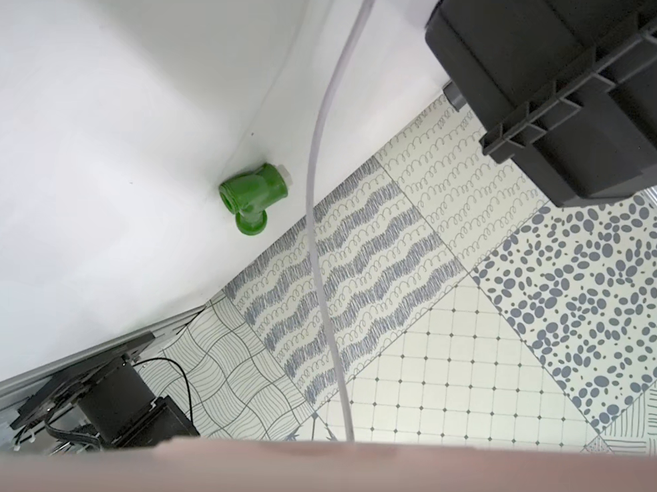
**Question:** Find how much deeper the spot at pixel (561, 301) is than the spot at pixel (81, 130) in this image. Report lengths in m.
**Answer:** 0.632

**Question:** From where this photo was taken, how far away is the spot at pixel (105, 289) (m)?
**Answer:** 0.287

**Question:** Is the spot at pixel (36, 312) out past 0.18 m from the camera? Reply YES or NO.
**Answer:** YES.

